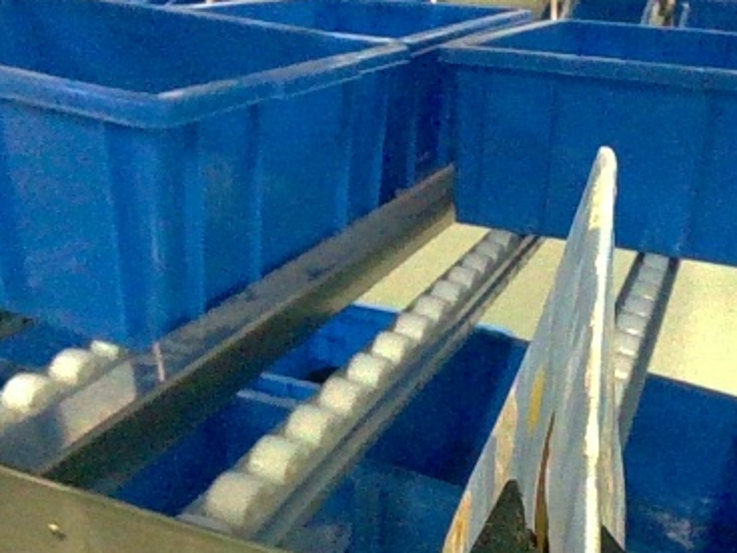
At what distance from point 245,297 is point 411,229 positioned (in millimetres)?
227

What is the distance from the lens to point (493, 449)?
0.544 feet

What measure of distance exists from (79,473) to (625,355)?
395mm

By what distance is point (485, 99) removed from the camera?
2.511 ft

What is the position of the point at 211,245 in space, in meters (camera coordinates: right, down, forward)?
(-0.102, -0.020, 0.548)

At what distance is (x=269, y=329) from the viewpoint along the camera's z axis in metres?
0.558

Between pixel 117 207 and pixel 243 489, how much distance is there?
0.189 m

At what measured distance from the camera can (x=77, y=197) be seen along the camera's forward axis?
20.24 inches

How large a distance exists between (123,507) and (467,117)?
0.530m

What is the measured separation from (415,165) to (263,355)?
12.06 inches

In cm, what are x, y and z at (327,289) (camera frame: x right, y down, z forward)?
(-3.0, 1.1, 62.8)

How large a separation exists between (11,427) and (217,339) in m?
0.127

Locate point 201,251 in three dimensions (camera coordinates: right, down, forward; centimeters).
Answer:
(-10.5, -1.5, 53.3)

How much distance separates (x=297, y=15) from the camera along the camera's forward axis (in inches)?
41.92

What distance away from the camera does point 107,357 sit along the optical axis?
55.3 centimetres

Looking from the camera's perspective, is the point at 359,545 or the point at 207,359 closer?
the point at 207,359

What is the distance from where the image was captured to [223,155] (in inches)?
20.94

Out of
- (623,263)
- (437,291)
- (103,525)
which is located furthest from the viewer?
(623,263)

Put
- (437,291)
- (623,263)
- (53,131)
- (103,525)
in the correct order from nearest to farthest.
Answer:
1. (103,525)
2. (53,131)
3. (437,291)
4. (623,263)

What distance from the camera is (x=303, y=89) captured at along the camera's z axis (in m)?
0.577

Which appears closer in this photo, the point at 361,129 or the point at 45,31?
the point at 361,129

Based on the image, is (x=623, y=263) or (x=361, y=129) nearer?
(x=361, y=129)

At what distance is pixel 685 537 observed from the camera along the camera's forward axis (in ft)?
2.939
